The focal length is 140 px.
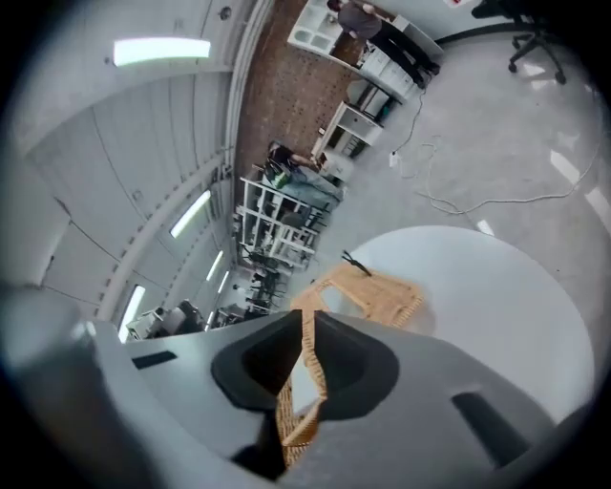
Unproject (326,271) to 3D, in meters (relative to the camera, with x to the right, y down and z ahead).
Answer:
(0.285, 0.416, 1.997)

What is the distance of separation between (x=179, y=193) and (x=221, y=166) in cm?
133.0

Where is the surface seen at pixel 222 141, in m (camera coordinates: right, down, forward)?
(-2.045, -2.452, 2.821)

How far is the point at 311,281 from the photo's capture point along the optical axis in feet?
7.863

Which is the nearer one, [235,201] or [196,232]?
[196,232]

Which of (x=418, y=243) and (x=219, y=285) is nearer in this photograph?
(x=418, y=243)

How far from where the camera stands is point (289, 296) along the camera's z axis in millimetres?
3338

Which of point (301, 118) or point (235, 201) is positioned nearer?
point (301, 118)

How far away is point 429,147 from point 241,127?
3.436 m

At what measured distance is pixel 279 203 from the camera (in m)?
3.380

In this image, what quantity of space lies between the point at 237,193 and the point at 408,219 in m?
4.569

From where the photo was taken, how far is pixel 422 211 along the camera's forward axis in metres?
0.836

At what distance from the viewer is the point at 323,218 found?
3169 mm

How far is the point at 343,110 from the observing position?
5.423ft

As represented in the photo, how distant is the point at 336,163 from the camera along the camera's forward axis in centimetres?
240.9

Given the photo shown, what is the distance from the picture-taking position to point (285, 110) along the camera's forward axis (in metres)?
2.176

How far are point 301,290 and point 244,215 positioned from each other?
106.08 inches

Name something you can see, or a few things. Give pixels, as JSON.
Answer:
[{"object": "lid", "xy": [307, 355]}]
